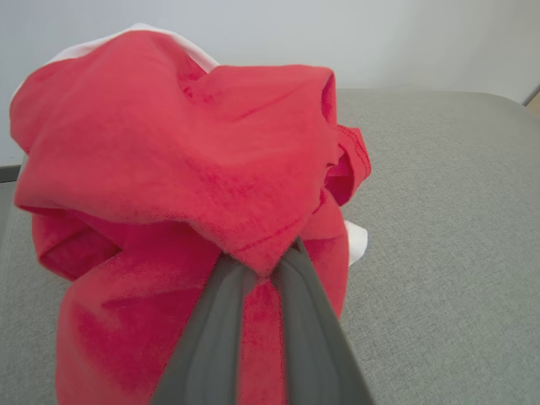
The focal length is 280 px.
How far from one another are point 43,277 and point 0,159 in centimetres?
64.0

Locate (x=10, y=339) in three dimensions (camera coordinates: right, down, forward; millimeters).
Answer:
(-177, 94, 171)

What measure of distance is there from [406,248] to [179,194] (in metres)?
0.238

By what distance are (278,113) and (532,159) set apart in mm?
497

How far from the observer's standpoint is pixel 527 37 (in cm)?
96.6

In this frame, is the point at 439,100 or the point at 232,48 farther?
the point at 232,48

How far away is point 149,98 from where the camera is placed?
0.318ft

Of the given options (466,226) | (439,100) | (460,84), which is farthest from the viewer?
(460,84)

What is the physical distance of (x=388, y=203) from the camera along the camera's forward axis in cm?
29.5

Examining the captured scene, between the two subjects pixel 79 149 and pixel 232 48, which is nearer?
pixel 79 149

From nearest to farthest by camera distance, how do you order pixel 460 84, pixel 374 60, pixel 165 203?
pixel 165 203
pixel 374 60
pixel 460 84

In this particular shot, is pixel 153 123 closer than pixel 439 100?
Yes

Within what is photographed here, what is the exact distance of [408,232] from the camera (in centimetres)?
27.6

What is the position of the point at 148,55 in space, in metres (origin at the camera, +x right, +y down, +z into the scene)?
(-0.053, -0.065, 0.117)

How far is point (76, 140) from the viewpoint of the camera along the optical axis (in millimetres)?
90

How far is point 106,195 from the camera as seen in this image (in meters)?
0.084

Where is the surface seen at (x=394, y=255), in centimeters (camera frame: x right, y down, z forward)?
(10.8, 4.6, 25.5)

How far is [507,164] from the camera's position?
400 mm

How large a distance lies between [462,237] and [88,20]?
26.24 inches

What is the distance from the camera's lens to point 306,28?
2.142ft

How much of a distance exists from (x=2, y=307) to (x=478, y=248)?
410 mm

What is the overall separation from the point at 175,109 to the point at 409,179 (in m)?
0.299

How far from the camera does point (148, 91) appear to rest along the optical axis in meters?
0.100
